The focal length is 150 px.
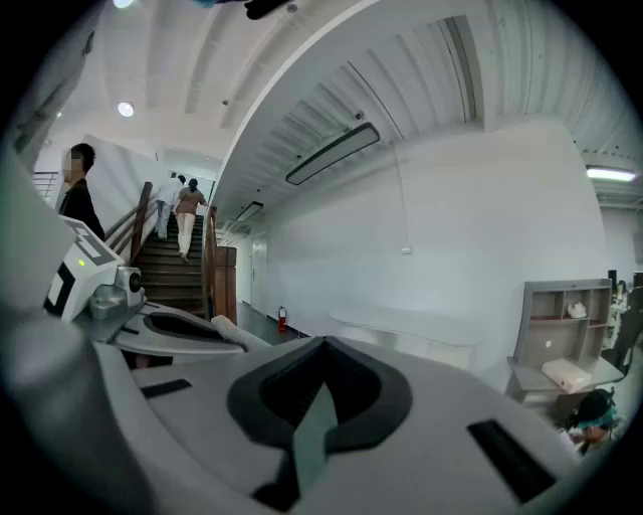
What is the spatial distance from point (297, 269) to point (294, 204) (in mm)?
1278

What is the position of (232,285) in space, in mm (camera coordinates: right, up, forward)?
(-762, -206, 1129)

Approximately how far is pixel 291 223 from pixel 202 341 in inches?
115.79

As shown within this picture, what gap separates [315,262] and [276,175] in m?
1.58

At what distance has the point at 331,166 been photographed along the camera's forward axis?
6.693 ft

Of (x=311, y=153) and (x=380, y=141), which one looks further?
(x=311, y=153)

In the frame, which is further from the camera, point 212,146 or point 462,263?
point 212,146

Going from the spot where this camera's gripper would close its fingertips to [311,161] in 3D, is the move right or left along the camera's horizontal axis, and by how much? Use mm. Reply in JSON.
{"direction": "left", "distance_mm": 133}

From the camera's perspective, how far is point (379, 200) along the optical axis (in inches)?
63.81

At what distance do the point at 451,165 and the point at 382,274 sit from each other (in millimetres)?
1312

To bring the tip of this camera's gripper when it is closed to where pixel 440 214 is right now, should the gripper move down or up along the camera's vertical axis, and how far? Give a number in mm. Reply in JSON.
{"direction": "up", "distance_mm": 468}

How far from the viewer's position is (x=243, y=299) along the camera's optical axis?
4.70 m

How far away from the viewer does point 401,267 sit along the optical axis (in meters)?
1.41

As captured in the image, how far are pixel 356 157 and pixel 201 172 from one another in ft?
10.38

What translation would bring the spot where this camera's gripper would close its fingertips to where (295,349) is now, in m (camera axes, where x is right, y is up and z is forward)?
(-0.011, -0.003, -0.021)

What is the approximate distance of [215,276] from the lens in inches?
40.64

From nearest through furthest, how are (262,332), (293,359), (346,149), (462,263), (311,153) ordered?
(293,359) < (462,263) < (346,149) < (311,153) < (262,332)

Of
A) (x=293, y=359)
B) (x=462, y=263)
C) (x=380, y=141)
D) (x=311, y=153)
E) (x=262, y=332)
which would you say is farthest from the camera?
(x=262, y=332)

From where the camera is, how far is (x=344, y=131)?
55.29 inches

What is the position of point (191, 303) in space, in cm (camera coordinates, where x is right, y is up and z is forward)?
(-208.6, -67.4, 186.7)

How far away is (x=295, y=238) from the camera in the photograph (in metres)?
2.74

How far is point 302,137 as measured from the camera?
1502 millimetres

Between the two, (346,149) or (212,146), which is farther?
(212,146)

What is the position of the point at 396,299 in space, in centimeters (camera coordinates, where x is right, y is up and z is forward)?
(72.0, -39.4, 142.1)

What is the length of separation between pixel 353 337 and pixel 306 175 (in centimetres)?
183.5

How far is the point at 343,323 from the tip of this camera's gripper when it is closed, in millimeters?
1182

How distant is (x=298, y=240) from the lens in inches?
104.87
